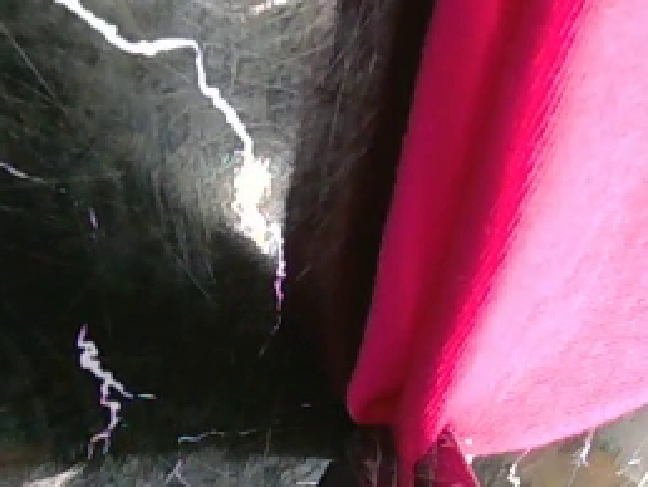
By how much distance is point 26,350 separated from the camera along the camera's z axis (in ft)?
0.323

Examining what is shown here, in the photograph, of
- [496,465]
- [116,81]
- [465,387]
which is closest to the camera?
[116,81]

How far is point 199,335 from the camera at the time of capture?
113 millimetres

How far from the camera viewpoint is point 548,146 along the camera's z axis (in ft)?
0.360

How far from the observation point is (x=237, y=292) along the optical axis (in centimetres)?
11.2

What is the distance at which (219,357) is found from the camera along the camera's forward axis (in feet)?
0.384

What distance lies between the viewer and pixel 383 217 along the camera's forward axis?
4.71 inches

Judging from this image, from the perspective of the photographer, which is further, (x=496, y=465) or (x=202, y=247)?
(x=496, y=465)

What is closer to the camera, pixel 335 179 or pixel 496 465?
pixel 335 179

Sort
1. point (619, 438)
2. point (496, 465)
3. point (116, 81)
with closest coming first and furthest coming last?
point (116, 81) → point (496, 465) → point (619, 438)

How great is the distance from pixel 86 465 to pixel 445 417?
0.050 metres

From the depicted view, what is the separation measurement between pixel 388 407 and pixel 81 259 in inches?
2.18

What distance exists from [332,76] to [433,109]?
0.48 inches

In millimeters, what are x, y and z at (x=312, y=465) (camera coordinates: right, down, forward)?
(-2, 33, 145)

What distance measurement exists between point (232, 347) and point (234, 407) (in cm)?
1.2

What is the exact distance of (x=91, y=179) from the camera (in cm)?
9.1

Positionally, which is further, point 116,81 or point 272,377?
point 272,377

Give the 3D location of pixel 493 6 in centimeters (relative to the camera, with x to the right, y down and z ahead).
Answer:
(1.7, -2.3, 9.8)

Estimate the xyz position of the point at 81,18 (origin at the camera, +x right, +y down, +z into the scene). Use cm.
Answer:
(-1.9, -1.8, 8.1)

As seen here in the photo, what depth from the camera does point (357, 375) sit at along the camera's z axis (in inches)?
5.20

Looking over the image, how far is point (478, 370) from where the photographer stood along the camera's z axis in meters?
0.136

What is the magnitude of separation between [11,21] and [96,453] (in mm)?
55

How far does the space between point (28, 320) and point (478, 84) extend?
0.167ft
